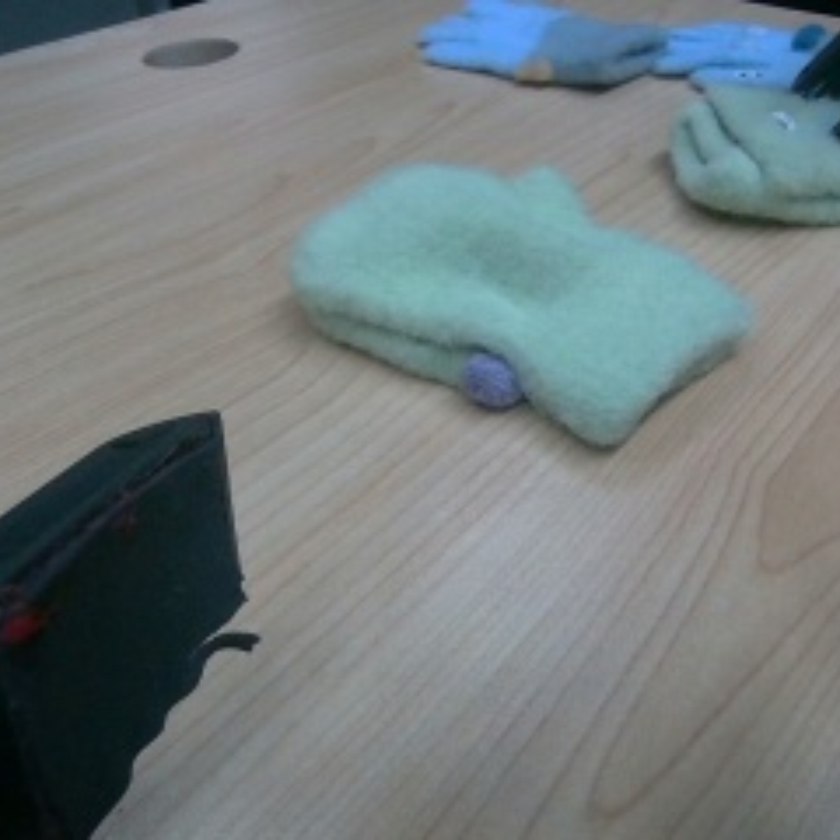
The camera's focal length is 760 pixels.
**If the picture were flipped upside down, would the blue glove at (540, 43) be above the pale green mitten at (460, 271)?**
no

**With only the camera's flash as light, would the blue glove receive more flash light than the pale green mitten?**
no

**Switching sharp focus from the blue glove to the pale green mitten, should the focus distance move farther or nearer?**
nearer

